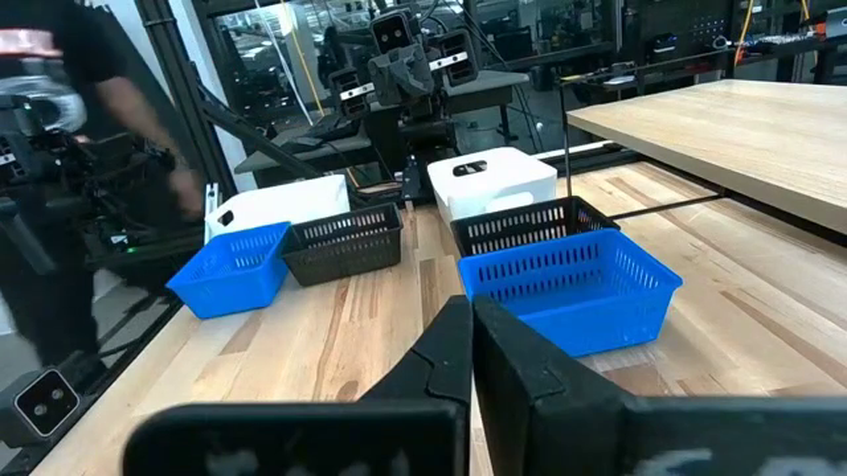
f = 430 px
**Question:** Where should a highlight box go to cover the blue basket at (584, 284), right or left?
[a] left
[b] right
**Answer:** [b]

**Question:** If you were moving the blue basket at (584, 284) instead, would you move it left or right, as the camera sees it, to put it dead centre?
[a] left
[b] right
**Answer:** [a]

